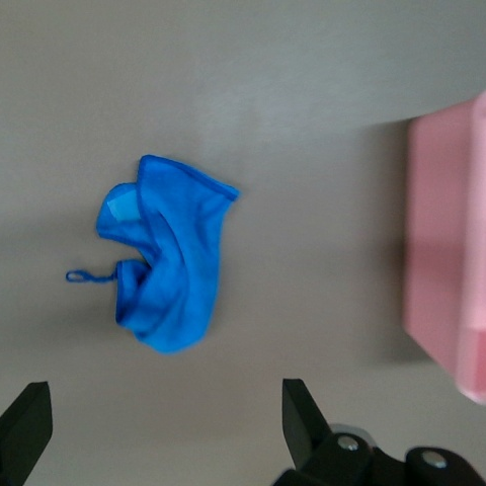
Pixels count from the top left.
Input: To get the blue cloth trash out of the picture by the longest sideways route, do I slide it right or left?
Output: right
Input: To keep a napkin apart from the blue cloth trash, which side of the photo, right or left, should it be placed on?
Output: right
